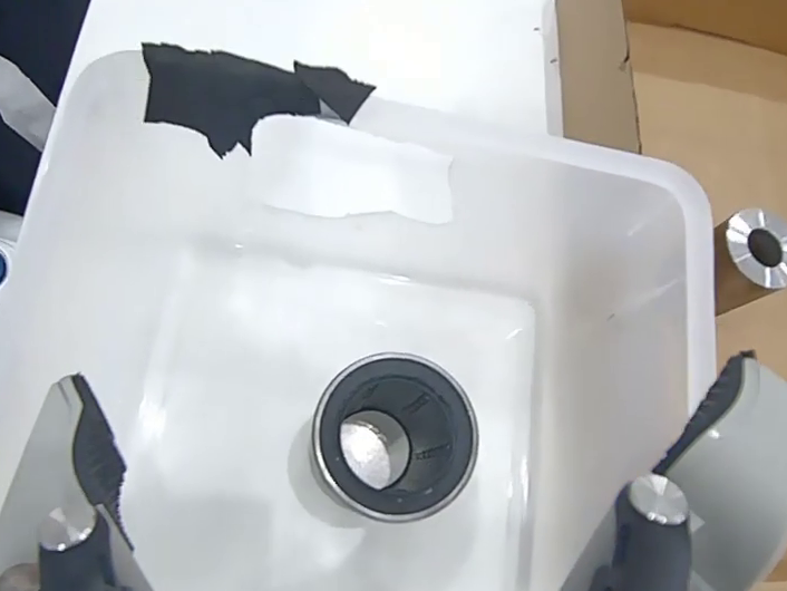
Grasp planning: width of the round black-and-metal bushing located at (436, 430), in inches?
about 2.0 inches
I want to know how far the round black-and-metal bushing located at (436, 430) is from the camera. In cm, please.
about 18.0 centimeters
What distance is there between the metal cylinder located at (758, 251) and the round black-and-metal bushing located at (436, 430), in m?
about 0.165 meters
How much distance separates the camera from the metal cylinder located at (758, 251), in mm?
about 223 millimeters
